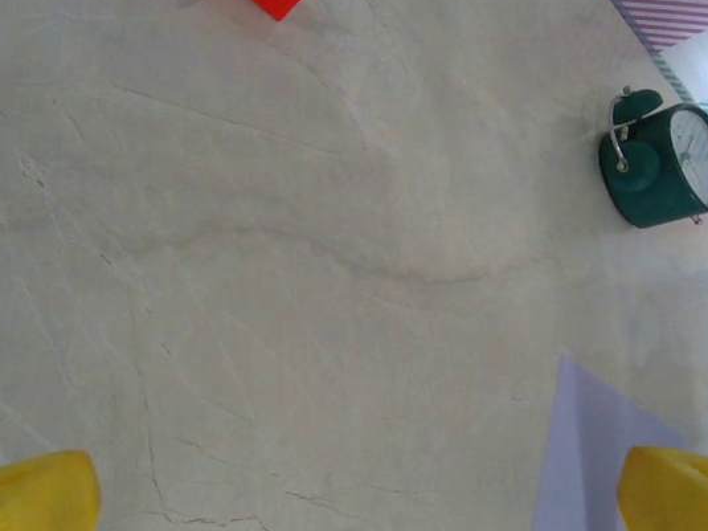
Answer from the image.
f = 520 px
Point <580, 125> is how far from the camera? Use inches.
I'd estimate 16 in.
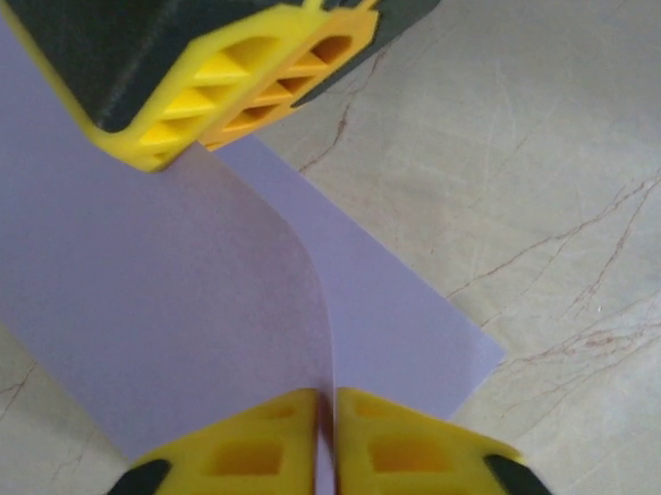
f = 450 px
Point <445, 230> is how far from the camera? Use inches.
I'd estimate 5 in.
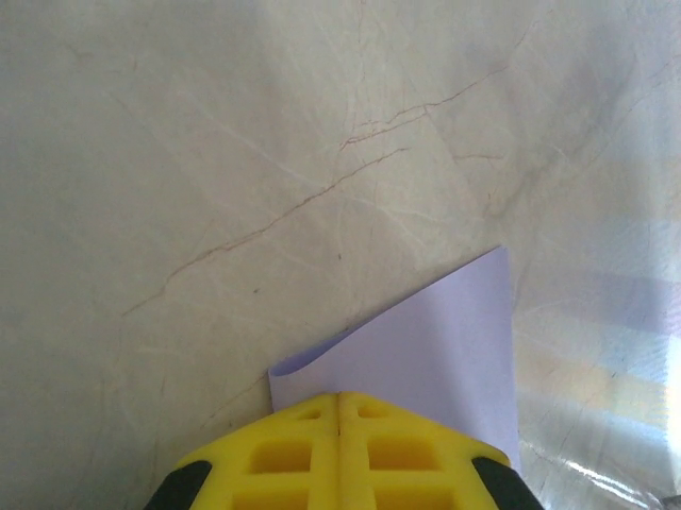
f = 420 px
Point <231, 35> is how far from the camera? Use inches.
I'd estimate 3 in.
